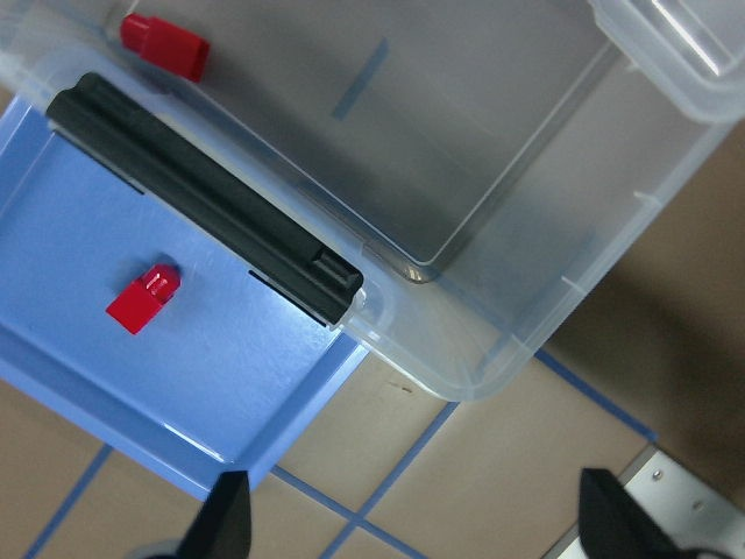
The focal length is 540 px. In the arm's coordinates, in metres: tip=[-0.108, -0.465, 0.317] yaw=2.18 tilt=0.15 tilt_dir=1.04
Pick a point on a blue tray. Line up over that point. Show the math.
Blue tray: at (203, 395)
Spot straight below the gripper: (380, 319)
Gap right in the picture ≈ -0.149 m
Gap up in the picture ≈ -0.121 m
Picture right, in the arm's axes = (cos(yaw), sin(yaw)) = (cos(2.18), sin(2.18)) = (-0.572, 0.820)
Picture up, in the arm's axes = (-sin(yaw), cos(yaw)) = (-0.820, -0.572)
Move = gap right * picture right + gap up * picture up = -0.149 * (-0.572, 0.820) + (-0.121) * (-0.820, -0.572) = (0.184, -0.053) m
New position = tip + move = (-0.108, -0.465) + (0.184, -0.053) = (0.076, -0.518) m
Length of the move = sqrt(0.184^2 + (-0.053)^2) = 0.191 m
Already lined up (within 0.02 m)? 0.191 >= 0.02, so no
